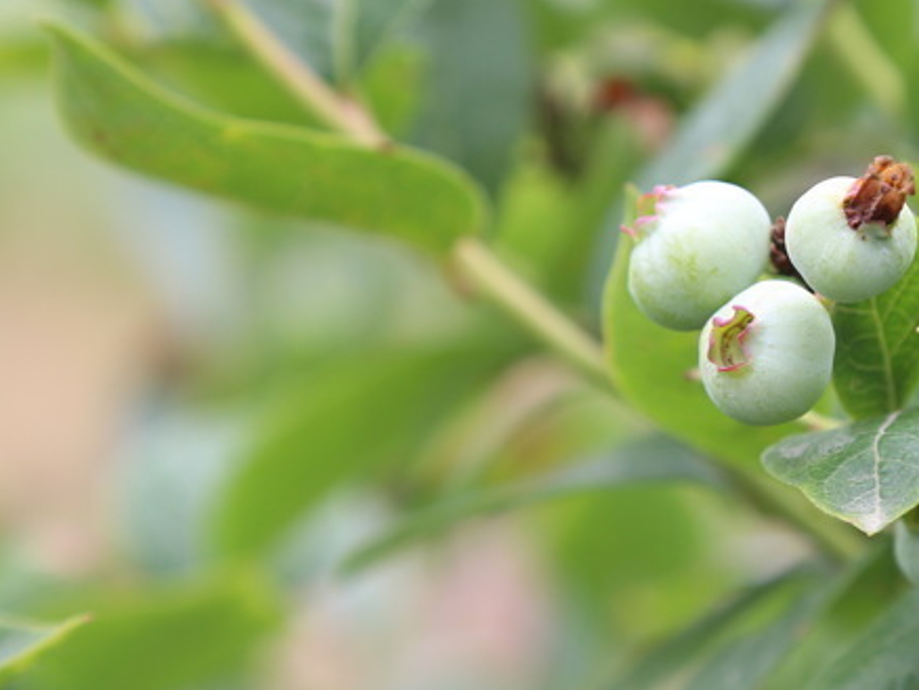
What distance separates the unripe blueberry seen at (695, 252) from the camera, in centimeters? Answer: It's about 20.1cm away.
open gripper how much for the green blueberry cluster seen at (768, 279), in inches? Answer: 0.8in wide.
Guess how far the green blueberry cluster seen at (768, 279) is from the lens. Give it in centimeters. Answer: I'd estimate 20.5cm.
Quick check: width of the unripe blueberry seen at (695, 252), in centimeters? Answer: The unripe blueberry seen at (695, 252): about 1.0cm.
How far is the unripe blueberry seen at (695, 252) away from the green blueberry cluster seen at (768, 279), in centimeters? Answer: Around 0.7cm, point to point.
